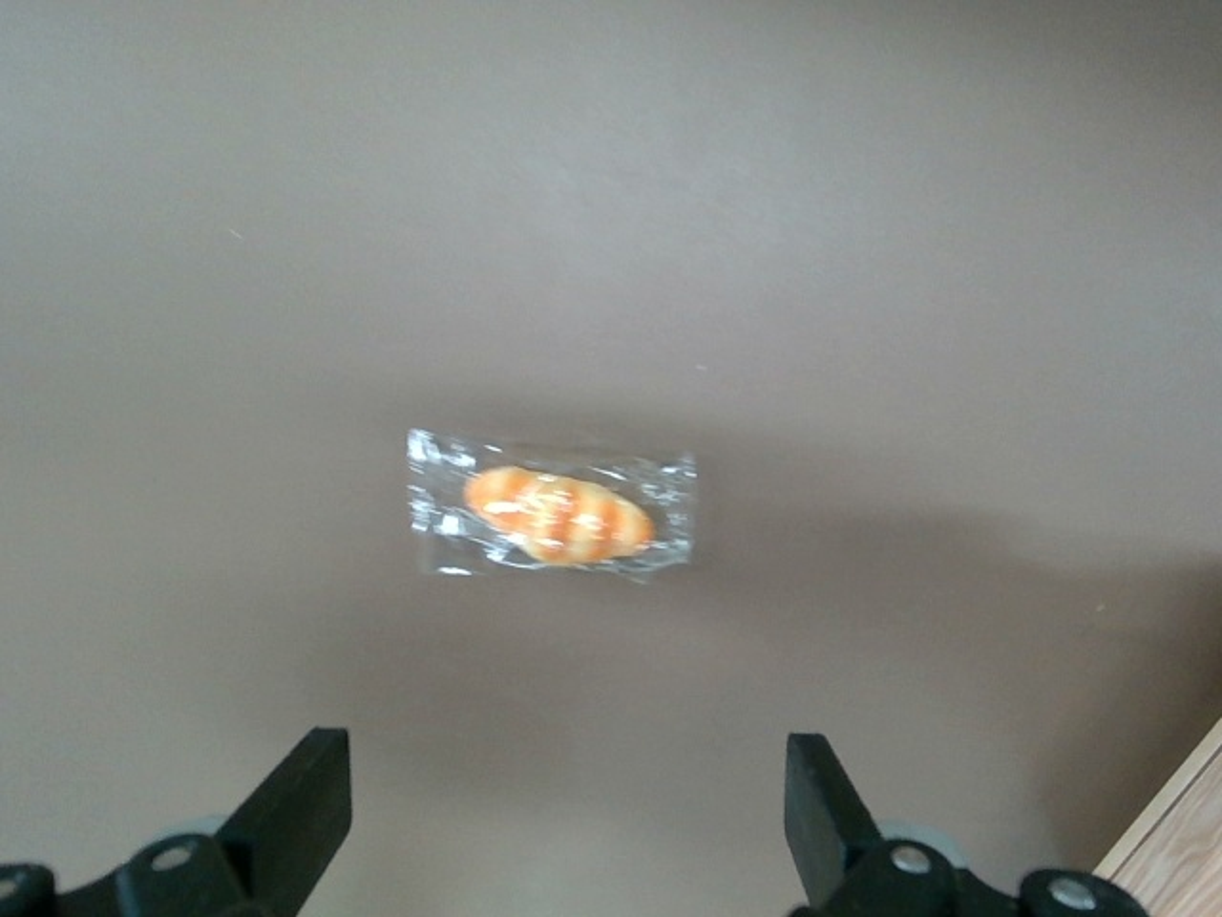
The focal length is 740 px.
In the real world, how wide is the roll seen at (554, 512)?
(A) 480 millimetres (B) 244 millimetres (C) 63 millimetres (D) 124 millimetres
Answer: C
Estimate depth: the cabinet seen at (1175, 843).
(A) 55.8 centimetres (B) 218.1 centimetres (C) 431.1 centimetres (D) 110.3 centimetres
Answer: A
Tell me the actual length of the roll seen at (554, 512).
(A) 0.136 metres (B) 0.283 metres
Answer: A
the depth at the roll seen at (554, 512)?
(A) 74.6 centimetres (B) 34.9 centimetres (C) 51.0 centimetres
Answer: C
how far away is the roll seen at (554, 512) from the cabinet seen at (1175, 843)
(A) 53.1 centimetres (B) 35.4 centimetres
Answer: A
